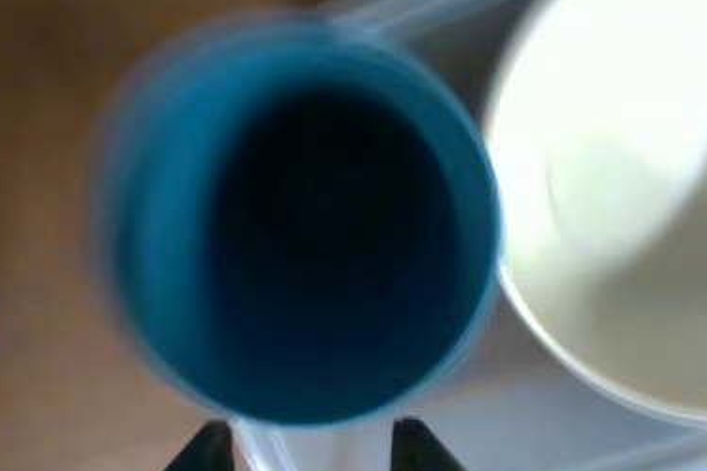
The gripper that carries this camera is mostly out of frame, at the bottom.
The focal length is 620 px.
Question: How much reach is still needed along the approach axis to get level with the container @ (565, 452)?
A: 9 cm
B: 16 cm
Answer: B: 16 cm

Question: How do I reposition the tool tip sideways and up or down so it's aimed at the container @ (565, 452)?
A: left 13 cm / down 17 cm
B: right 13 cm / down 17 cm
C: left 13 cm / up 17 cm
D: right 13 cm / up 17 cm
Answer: B: right 13 cm / down 17 cm

